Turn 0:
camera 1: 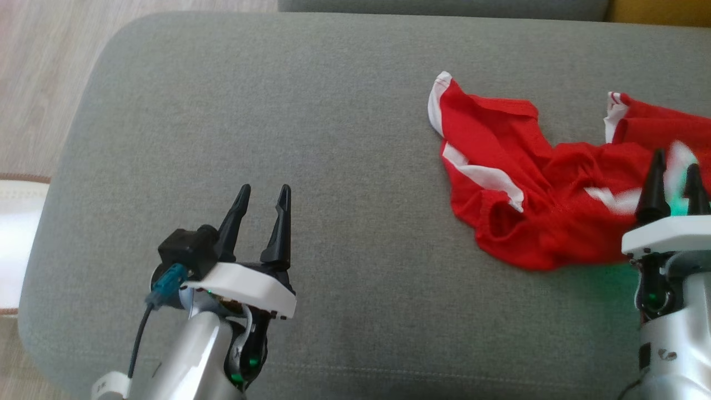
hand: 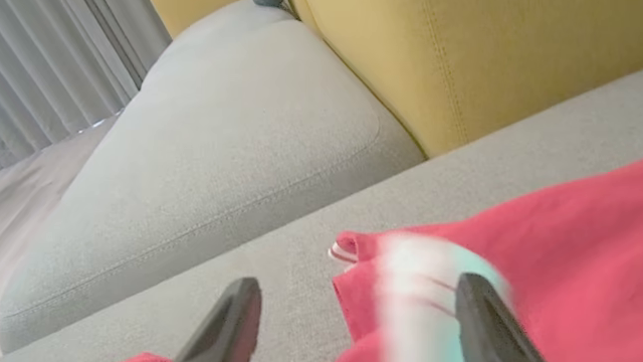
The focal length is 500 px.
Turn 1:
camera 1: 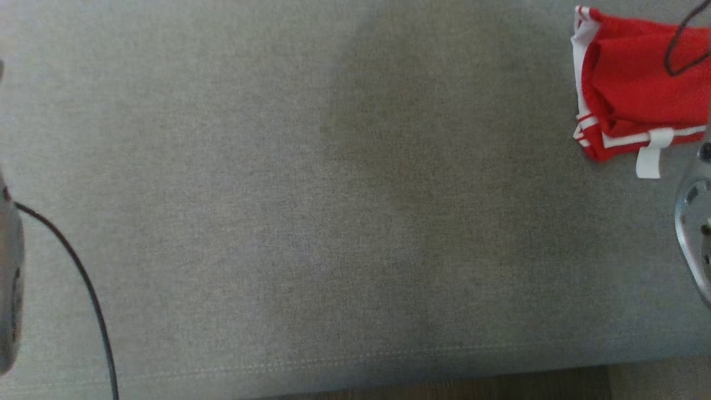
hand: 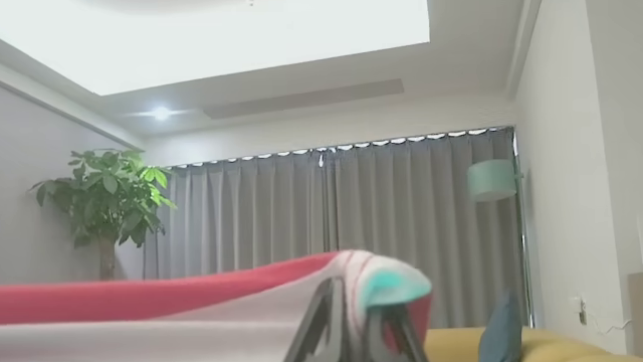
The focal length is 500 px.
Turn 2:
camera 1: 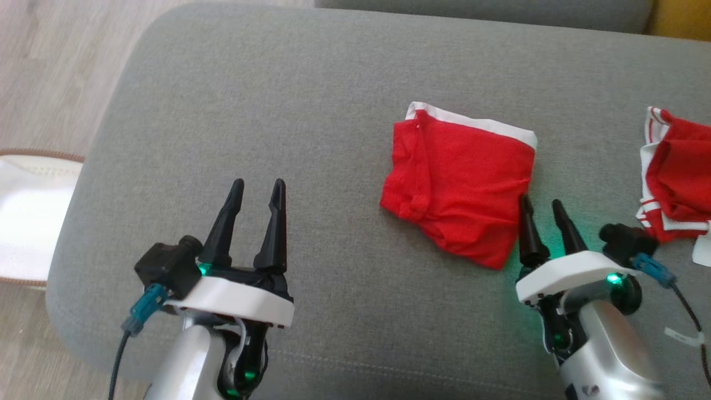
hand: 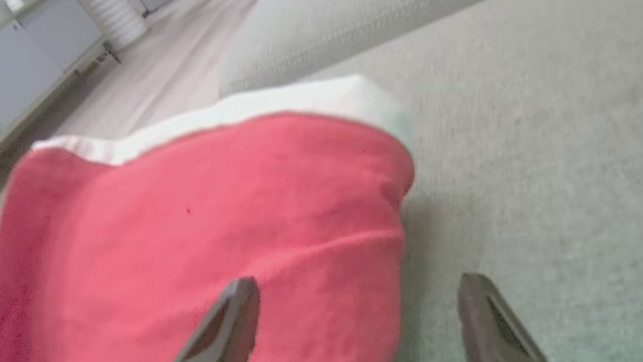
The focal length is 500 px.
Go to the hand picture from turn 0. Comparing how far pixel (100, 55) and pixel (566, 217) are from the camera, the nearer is pixel (566, 217).
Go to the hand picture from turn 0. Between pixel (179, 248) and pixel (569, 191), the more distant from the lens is pixel (179, 248).
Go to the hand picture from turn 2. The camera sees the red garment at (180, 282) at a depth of 14.0 centimeters.
